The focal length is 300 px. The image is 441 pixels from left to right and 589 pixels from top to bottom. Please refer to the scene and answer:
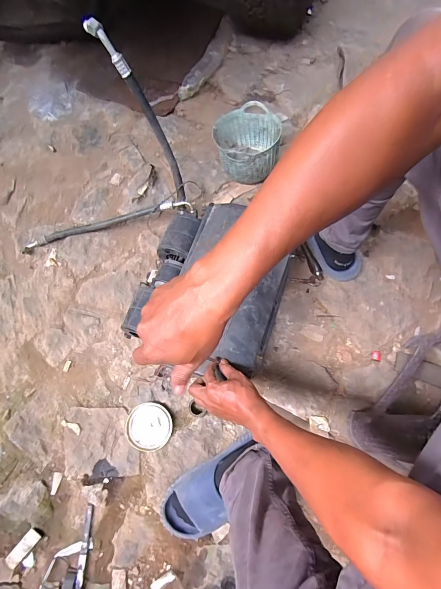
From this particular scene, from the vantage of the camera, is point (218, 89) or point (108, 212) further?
point (218, 89)

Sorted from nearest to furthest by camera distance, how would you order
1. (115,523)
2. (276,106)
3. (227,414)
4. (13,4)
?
(227,414)
(115,523)
(276,106)
(13,4)

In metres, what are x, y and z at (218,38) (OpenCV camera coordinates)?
(-0.008, -0.915, 1.094)

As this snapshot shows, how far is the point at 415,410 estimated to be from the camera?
2.350 ft

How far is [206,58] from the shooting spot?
1030mm

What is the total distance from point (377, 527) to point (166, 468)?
524 mm

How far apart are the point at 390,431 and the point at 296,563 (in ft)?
1.009

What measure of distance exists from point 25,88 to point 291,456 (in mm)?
1359

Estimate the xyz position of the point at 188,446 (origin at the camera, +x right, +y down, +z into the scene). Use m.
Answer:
(-0.073, 0.343, 0.676)

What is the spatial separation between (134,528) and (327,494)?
1.821 feet

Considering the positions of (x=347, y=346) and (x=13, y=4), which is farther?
(x=13, y=4)

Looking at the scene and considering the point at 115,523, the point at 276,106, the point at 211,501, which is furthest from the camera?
the point at 276,106

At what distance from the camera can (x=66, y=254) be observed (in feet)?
2.836

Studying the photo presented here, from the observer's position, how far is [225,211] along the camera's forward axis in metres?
0.709

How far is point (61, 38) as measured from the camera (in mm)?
1053

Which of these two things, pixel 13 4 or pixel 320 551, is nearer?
pixel 320 551

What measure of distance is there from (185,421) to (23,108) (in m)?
1.137

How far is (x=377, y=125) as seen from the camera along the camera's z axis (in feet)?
0.718

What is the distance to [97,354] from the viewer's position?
779mm

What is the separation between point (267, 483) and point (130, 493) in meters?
0.365

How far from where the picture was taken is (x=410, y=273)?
810mm

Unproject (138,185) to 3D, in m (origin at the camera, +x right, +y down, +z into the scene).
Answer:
(-0.254, -0.339, 0.944)

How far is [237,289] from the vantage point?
10.12 inches
